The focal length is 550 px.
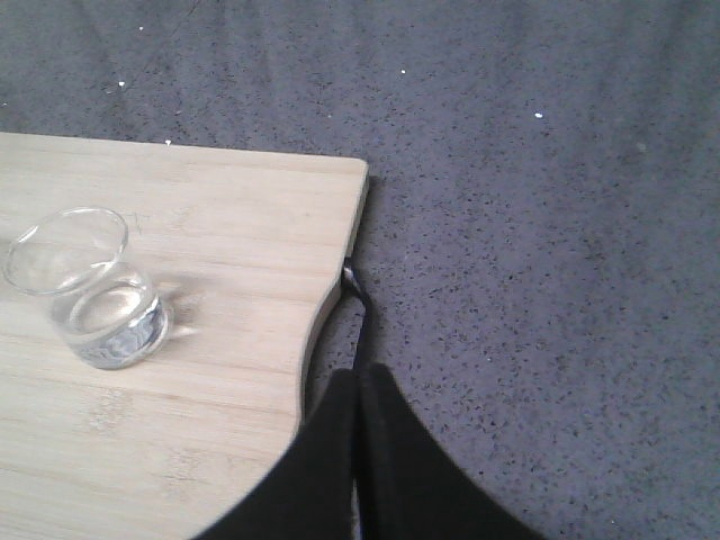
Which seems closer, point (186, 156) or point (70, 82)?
point (186, 156)

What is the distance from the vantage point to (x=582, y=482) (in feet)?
0.749

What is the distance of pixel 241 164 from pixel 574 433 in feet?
0.803

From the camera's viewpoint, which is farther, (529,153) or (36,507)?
(529,153)

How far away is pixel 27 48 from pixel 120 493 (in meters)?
0.466

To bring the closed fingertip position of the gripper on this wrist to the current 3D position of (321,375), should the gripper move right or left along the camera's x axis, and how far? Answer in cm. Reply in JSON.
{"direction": "left", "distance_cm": 2.1}

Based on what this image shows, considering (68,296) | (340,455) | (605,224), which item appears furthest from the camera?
(605,224)

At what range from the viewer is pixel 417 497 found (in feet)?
0.227

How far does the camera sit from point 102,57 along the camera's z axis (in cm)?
49.5

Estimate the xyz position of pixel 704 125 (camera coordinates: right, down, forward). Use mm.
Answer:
(236, -92, 385)

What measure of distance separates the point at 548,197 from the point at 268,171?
0.176 m

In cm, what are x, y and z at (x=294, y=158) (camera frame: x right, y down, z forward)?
(-4.5, -6.4, 35.4)

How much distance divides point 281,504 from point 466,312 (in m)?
0.230

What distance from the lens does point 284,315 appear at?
0.885 feet

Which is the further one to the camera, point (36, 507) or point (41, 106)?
point (41, 106)

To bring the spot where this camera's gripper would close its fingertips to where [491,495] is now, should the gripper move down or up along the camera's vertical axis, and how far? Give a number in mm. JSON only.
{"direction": "down", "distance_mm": 65}

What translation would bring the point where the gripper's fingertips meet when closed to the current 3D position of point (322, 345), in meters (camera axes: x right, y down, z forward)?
(-0.022, 0.013, 0.161)

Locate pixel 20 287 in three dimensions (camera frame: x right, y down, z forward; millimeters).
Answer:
(-134, 11, 217)

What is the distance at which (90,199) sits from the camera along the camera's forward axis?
1.110 ft

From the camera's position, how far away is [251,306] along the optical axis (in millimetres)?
275

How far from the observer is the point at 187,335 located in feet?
0.868

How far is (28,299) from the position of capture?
286 millimetres

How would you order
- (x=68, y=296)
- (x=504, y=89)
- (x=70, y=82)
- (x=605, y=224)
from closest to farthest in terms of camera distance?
(x=68, y=296), (x=605, y=224), (x=504, y=89), (x=70, y=82)

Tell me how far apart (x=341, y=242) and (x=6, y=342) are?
0.171 meters

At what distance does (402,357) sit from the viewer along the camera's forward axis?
0.272 m

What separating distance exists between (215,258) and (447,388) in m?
0.140

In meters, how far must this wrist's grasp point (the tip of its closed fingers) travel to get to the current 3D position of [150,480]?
0.143
